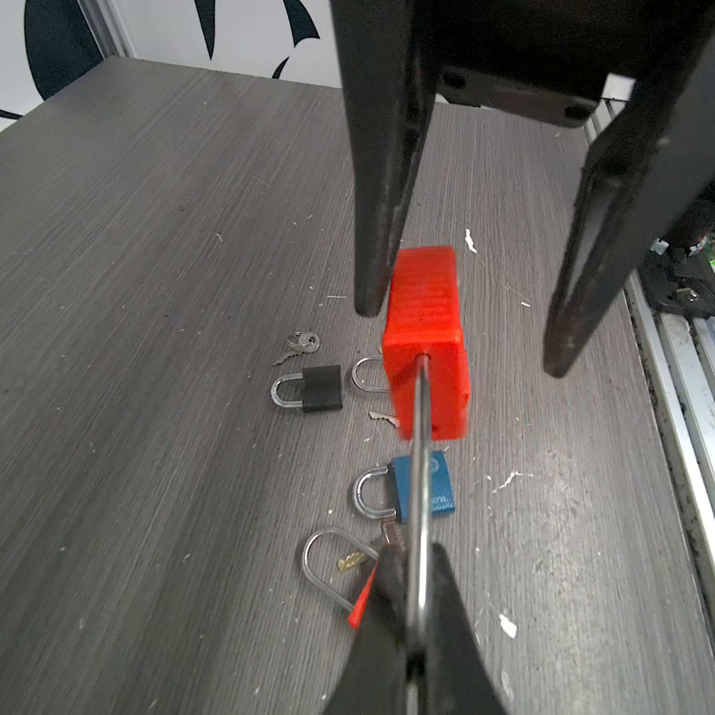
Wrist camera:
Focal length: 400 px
Query: the black padlock broader than 5.2 centimeters
Result: No
Query: From end to end, how long is the black padlock?
Result: 5.4 centimeters
Query: How far from the camera would you say the black padlock is?
Result: 29.1 centimeters
